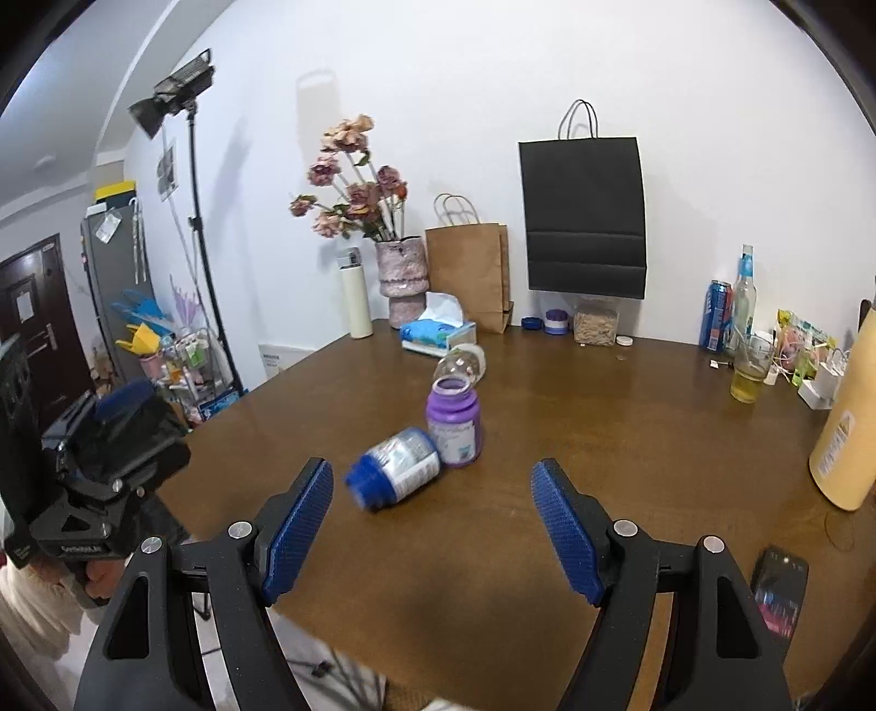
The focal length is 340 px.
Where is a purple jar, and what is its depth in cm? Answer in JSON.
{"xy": [451, 406], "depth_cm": 36.5}
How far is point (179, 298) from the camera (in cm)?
173.0
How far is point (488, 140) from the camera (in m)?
0.668
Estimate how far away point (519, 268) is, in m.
0.787
